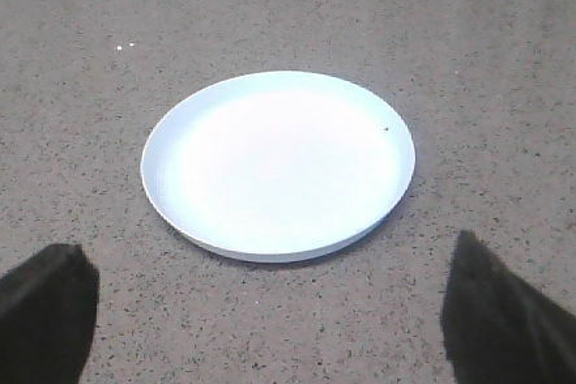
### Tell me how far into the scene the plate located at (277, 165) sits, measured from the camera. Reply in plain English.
From where the picture was taken, the plate located at (277, 165) is about 45.5 cm away.

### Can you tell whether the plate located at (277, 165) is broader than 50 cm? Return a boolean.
False

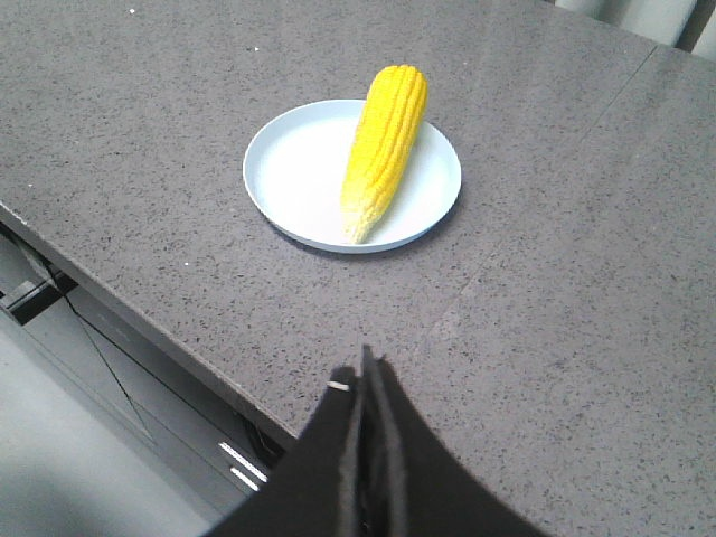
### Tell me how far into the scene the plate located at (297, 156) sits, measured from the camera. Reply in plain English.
From where the picture was taken, the plate located at (297, 156) is about 49.6 cm away.

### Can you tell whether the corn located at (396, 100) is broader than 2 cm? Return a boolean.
True

